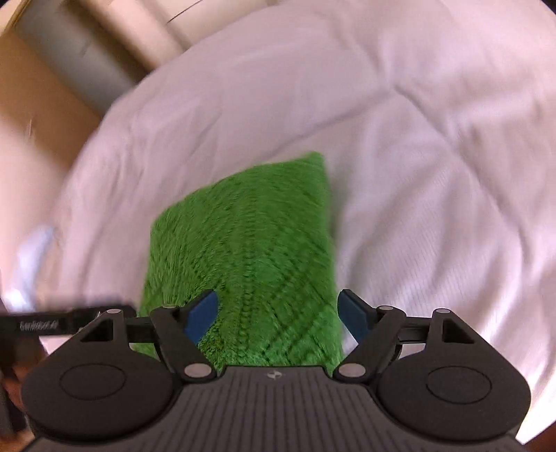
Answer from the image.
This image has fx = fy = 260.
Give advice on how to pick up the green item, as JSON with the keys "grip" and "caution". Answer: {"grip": "pinch a folded edge through all the layers", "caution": "lift slowly so it does not unfold"}
How far is the wrinkled white cotton sheet at (434, 145) from me, looking through this camera? Report lengths in cm. Answer: 20.5
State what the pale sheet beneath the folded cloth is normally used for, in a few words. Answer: Covering a bed
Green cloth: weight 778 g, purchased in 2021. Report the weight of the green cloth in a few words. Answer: 778 g
What is the depth value of point (430, 162)? Report lengths in cm. Answer: 19.6
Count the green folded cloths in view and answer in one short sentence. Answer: There is one green folded cloth.
